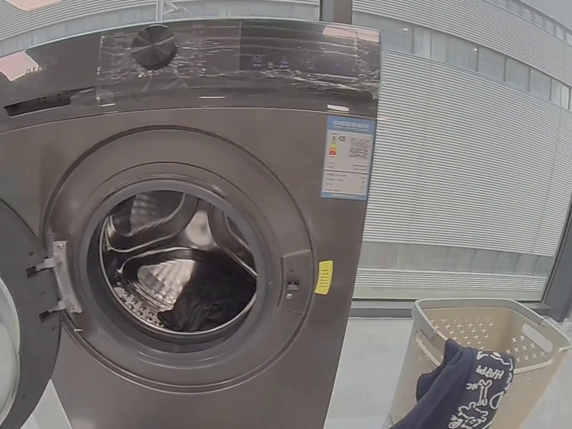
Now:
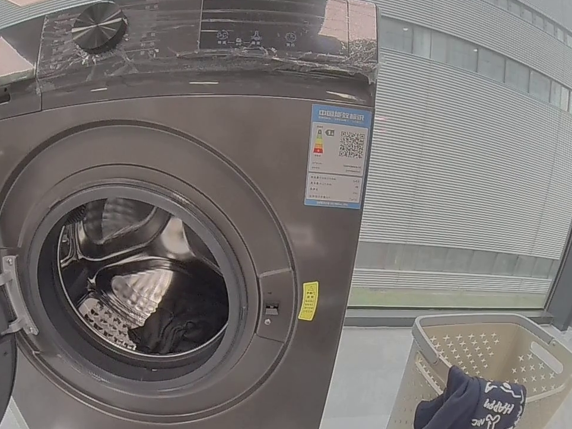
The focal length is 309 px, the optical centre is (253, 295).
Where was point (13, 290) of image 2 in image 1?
[61, 272]
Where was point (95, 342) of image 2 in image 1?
[131, 321]
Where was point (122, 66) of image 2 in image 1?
[174, 80]
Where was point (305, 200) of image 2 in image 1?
[321, 193]
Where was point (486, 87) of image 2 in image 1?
[481, 90]
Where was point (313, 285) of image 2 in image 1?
[328, 264]
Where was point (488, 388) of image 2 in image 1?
[479, 356]
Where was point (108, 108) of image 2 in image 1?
[160, 115]
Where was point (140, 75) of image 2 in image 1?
[188, 89]
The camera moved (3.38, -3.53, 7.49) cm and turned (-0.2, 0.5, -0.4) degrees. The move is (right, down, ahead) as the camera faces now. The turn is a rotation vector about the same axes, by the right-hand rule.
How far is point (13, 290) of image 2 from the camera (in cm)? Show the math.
Same point in image 1: (61, 272)
Lens distortion: too large to triangulate
Depth by eye: about 39.6 cm
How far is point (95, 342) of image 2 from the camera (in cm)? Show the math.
Same point in image 1: (131, 321)
Lens distortion: too large to triangulate
Depth by eye: about 50.3 cm
